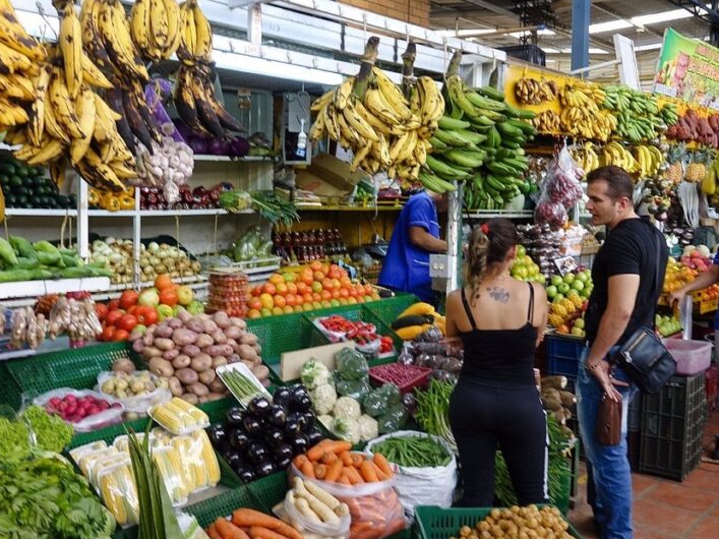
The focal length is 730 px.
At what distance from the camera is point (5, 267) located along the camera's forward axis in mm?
3277

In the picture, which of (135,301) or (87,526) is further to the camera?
(135,301)

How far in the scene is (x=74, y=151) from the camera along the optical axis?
241 centimetres

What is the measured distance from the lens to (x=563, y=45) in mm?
15345

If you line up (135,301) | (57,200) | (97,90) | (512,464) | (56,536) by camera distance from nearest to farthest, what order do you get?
1. (56,536)
2. (97,90)
3. (512,464)
4. (135,301)
5. (57,200)

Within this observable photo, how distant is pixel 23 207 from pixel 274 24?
3.15 metres

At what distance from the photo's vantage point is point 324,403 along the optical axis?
12.8 ft

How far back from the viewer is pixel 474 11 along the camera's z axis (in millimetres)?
12524

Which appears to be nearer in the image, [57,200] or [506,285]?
[506,285]

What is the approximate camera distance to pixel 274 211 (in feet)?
22.9

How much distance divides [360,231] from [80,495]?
23.0 feet

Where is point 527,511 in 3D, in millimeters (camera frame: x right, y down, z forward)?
(656, 942, 2816)

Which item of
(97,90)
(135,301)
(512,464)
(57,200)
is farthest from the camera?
(57,200)

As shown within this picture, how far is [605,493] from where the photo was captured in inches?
144

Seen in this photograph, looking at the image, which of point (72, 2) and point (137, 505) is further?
point (137, 505)

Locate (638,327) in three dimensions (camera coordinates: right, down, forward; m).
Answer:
(1.39, 0.29, 3.57)

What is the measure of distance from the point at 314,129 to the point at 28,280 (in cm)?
157

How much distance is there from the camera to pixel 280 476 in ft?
11.0

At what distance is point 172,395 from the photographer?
12.0 ft

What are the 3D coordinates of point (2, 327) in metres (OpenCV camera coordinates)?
(-1.53, 0.25, 3.20)

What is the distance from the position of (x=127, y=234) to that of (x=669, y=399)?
5136 mm

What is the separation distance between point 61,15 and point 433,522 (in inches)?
90.8

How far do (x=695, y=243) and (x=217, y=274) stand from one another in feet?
19.4
